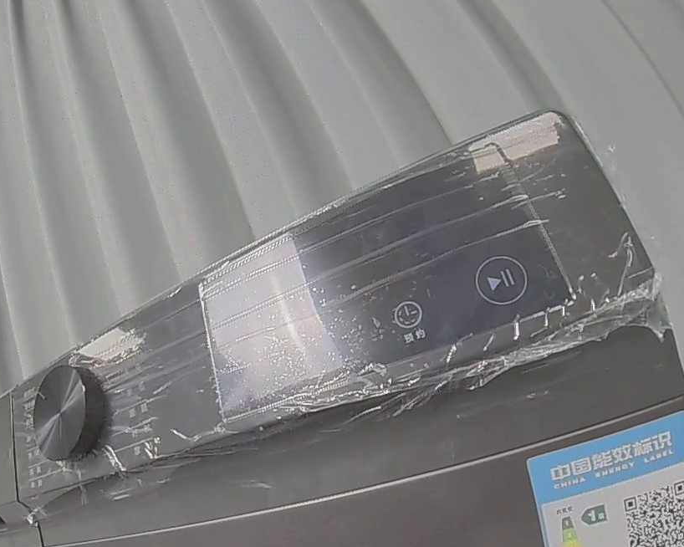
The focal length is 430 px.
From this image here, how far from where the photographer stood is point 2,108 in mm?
1141

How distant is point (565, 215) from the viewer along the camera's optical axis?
0.552 feet

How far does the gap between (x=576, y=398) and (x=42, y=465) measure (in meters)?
0.300

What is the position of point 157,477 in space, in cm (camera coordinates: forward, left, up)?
(19.4, 9.4, -10.3)

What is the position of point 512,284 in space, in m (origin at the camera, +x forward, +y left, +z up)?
(0.166, -0.063, -0.002)

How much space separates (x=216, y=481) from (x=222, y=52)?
3.183 ft

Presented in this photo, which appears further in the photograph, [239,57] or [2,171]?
[2,171]

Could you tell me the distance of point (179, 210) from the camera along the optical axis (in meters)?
0.856

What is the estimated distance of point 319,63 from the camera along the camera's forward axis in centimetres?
86.0

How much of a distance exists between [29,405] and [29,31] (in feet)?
5.122

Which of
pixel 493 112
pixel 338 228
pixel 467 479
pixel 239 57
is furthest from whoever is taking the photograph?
pixel 239 57

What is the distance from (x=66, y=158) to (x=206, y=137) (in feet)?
1.361

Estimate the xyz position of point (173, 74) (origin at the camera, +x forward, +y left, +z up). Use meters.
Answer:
(0.989, 0.369, 0.494)

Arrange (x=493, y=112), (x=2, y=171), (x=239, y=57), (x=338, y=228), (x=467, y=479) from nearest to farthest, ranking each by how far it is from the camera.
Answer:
(x=467, y=479) < (x=338, y=228) < (x=493, y=112) < (x=239, y=57) < (x=2, y=171)

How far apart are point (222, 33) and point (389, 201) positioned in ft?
2.960

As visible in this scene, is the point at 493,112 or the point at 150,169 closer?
the point at 493,112

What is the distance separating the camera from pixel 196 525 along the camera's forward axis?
0.609 ft

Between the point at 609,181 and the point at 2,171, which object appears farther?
the point at 2,171

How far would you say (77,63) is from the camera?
1058 mm

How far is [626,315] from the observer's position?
0.491 feet

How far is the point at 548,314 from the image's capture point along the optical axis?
15.7 centimetres

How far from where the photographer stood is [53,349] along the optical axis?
0.892 m

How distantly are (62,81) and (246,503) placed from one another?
1.321 meters
